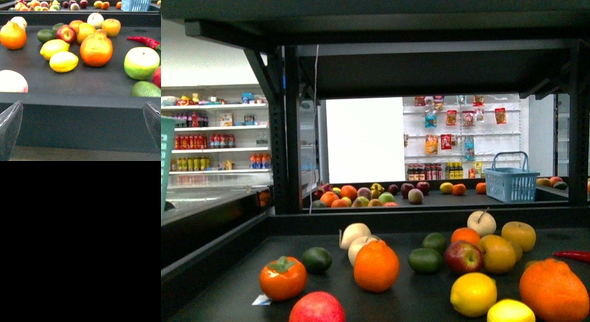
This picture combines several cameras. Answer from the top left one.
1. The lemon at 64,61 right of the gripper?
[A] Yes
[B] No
[B]
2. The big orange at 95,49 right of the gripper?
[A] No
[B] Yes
[B]
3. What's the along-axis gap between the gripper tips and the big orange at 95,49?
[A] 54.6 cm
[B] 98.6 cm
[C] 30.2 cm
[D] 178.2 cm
[C]
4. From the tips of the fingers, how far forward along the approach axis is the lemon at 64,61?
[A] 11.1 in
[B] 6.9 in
[A]
